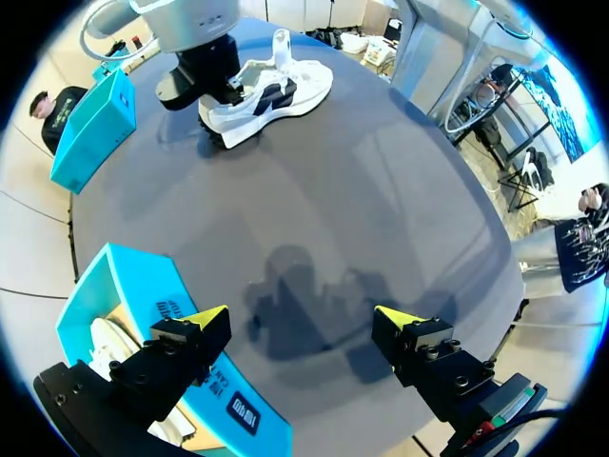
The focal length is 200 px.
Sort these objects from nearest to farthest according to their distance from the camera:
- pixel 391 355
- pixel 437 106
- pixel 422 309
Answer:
1. pixel 391 355
2. pixel 422 309
3. pixel 437 106

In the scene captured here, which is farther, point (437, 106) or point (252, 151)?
point (437, 106)

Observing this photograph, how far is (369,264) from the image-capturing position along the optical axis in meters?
0.295

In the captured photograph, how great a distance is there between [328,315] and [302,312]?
39mm

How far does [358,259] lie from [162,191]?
374 millimetres

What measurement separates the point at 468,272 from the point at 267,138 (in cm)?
47.1

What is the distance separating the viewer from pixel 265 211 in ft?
1.012

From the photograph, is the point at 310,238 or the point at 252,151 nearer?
the point at 310,238

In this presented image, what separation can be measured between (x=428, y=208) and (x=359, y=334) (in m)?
0.254

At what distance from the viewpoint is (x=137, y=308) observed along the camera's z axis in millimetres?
147

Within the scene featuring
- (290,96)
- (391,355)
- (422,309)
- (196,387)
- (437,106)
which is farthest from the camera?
(437,106)

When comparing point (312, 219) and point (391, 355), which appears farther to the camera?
point (312, 219)

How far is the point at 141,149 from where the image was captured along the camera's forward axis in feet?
1.104

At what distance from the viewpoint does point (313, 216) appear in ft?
1.013

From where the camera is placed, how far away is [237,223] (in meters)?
0.303

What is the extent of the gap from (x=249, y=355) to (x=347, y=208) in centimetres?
27.6

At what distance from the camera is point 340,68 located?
405mm

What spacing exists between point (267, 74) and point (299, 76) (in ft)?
0.251

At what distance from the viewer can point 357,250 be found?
299mm

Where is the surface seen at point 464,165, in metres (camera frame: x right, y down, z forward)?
(0.391, -0.164, 0.348)

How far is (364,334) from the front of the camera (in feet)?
0.887

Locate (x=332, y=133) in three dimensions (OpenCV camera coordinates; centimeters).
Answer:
(5.7, -18.8, 34.6)

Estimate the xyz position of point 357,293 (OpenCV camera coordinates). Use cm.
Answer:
(8.2, 9.0, 28.4)
